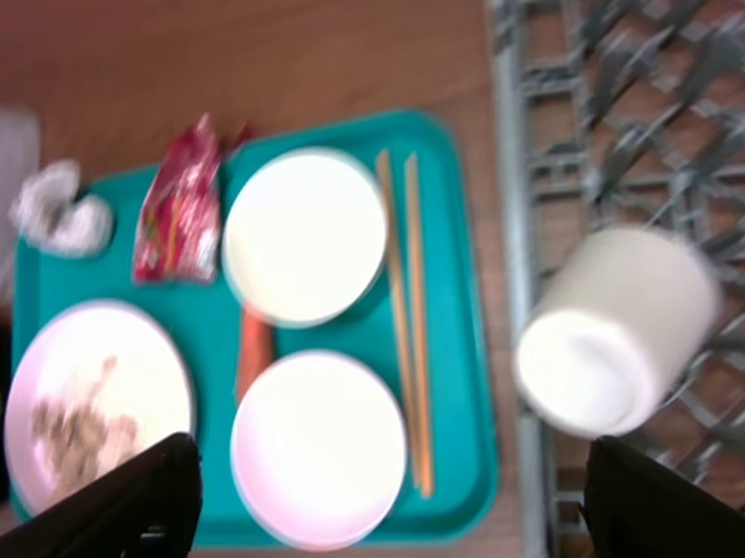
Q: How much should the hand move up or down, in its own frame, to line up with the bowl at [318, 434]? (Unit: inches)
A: Down: 7.1 inches.
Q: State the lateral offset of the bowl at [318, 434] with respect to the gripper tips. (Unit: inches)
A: Left: 2.1 inches.
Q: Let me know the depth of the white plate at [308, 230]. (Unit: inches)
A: 14.0 inches.
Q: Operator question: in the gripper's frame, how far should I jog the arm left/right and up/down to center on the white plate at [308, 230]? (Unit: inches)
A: Left: 2.4 inches; down: 1.8 inches.
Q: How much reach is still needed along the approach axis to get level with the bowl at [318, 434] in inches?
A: 8.1 inches.
